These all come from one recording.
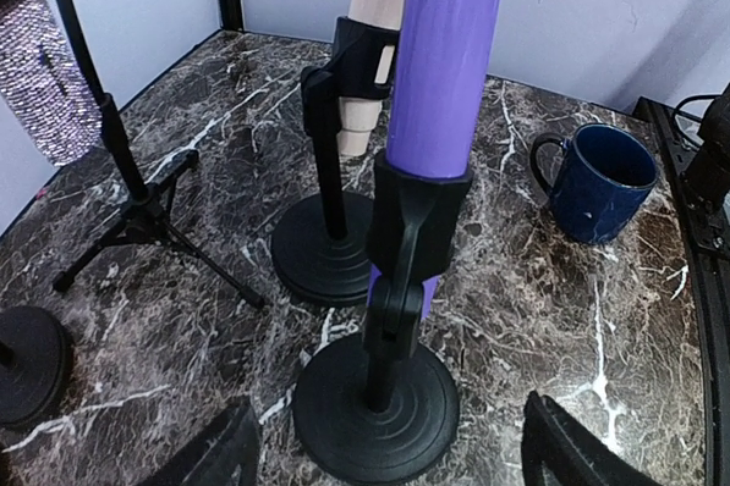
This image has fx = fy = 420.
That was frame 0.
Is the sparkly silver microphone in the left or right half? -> Left.
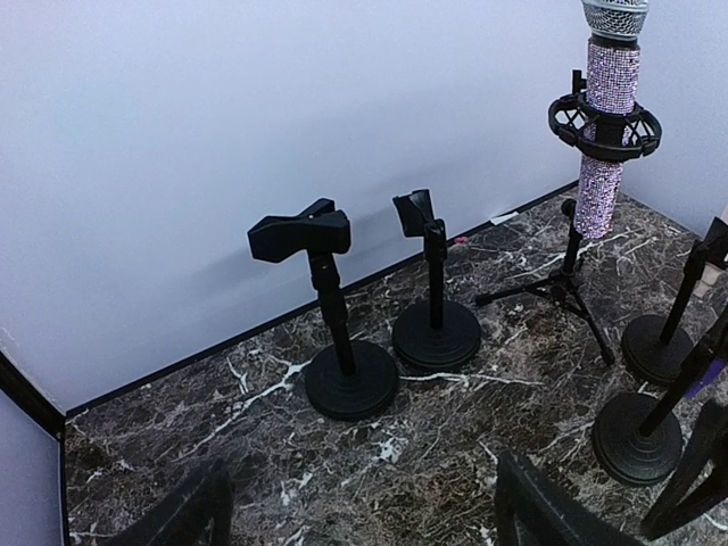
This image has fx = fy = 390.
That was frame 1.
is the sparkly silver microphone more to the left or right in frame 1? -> Right.
